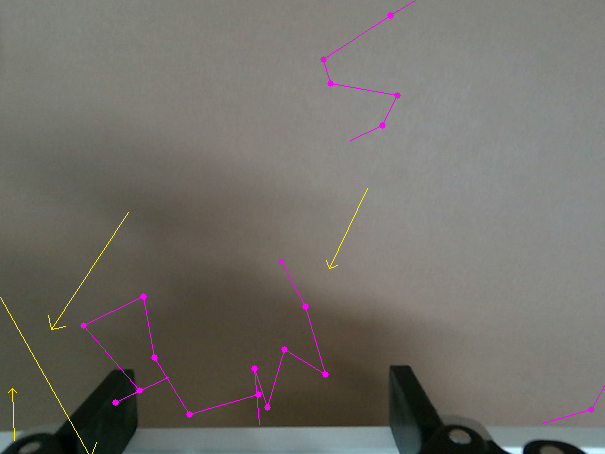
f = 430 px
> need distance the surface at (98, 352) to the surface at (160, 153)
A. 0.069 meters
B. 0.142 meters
B
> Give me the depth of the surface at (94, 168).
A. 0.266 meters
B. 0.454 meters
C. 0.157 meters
A
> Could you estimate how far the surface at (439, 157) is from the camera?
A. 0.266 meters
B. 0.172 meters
A
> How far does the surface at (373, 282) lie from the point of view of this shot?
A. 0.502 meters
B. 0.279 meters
B
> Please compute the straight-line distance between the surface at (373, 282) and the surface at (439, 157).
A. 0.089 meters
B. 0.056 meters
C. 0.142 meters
A
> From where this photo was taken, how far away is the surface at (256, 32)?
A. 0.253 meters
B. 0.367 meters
A
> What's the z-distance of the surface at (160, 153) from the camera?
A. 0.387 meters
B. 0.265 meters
B
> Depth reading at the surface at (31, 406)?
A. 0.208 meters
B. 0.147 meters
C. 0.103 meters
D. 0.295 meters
D
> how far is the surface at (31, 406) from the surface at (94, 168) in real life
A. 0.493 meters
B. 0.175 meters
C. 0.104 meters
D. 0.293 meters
B
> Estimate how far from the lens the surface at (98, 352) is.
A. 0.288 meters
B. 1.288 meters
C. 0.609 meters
A
